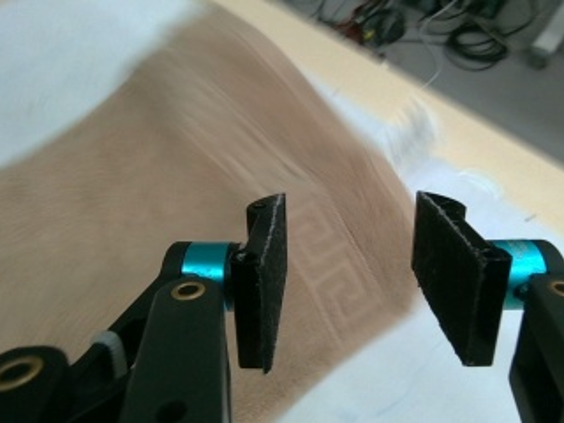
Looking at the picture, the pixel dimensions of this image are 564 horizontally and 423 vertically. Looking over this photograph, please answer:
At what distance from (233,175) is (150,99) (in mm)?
124

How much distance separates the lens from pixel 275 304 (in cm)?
8.8

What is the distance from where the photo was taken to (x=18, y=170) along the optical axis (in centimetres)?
33.7

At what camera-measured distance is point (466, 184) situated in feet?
0.976

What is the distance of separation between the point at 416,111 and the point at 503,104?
1.057 metres

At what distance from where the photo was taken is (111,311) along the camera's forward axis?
10.51 inches

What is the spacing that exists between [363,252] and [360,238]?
1.2 cm

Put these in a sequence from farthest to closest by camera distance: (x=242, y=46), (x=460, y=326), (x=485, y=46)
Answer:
1. (x=485, y=46)
2. (x=242, y=46)
3. (x=460, y=326)

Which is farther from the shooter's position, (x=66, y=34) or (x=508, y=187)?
(x=66, y=34)

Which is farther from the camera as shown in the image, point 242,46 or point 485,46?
point 485,46

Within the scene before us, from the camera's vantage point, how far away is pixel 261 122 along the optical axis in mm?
344

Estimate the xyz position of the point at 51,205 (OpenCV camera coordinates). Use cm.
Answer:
(-18.1, -0.5, 31.6)

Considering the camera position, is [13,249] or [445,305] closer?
[445,305]

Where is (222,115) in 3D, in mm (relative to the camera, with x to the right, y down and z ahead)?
(-53, -87, 352)

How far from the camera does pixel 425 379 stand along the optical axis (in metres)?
0.229

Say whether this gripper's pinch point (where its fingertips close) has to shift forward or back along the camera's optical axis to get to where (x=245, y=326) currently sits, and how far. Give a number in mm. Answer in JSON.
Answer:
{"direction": "back", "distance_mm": 34}

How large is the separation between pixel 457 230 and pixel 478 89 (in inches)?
53.96

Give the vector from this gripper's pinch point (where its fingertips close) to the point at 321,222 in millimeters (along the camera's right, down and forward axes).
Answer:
(13, 2, 178)

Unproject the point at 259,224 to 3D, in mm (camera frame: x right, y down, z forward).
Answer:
(-5, 3, 90)

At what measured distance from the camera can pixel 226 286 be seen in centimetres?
7.7

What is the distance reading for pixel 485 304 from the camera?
7.2 cm

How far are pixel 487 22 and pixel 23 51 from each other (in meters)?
1.542

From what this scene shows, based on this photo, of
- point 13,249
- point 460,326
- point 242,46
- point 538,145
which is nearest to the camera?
point 460,326

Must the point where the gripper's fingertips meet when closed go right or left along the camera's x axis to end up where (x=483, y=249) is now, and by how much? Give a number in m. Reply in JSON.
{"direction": "right", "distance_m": 0.023}

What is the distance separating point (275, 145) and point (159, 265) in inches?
5.30

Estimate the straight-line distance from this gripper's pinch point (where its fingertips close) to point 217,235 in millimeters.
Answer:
190

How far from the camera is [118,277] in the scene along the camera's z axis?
280 millimetres
